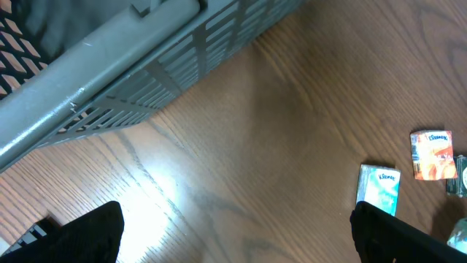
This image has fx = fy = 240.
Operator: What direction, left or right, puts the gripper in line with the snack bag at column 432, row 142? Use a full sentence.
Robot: With the gripper as reference, the snack bag at column 432, row 142 sits to the right.
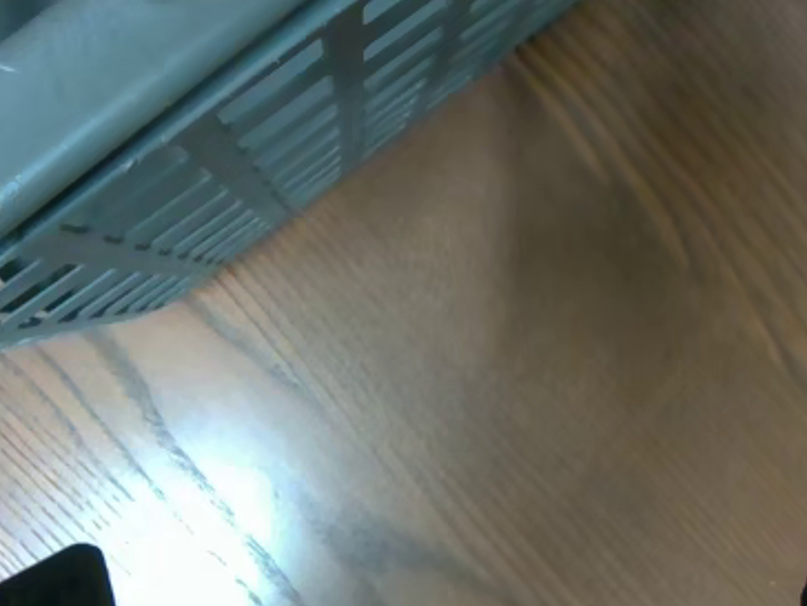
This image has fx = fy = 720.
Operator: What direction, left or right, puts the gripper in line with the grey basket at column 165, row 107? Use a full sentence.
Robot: With the gripper as reference, the grey basket at column 165, row 107 sits to the left.
